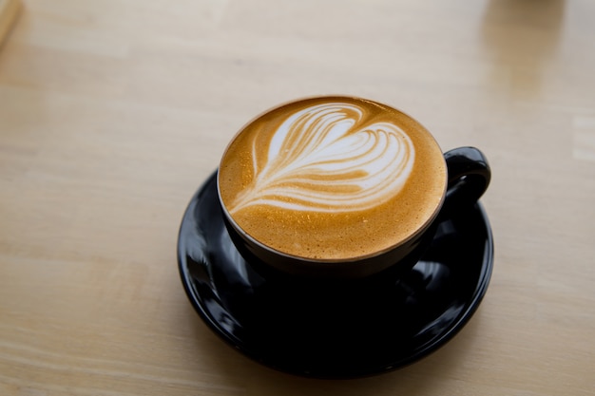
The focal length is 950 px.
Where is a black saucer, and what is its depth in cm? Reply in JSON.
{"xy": [340, 313], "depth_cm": 43.3}
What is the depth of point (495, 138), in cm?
53.9
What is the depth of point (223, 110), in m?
0.563
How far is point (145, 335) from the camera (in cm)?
45.3
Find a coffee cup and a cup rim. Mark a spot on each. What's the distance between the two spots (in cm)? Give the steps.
Coffee cup: at (340, 189), depth ≈ 41.8 cm
Cup rim: at (346, 259), depth ≈ 39.4 cm
Offset across the image ≈ 2.9 cm
Depth offset = 41.8 - 39.4 = 2.4 cm
Straight-line distance = sqrt(offset across the image^2 + depth offset^2) = sqrt(2.9^2 + 2.4^2) = 3.8 cm
